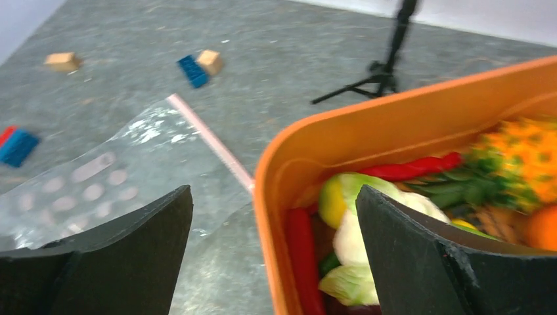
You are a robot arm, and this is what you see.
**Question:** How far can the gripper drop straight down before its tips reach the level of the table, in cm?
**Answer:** around 25.8 centimeters

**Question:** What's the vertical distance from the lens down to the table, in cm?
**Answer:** around 39.9 centimeters

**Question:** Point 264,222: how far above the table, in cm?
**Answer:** around 16.7 centimeters

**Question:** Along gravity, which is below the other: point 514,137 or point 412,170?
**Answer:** point 412,170

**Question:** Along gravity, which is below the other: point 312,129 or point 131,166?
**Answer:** point 131,166

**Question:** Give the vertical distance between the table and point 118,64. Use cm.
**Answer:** around 0.0 centimeters

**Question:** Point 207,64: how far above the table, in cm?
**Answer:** around 2.9 centimeters

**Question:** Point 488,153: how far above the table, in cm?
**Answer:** around 10.0 centimeters

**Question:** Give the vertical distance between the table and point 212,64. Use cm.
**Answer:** around 2.6 centimeters

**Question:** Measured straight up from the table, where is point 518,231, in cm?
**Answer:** around 3.0 centimeters

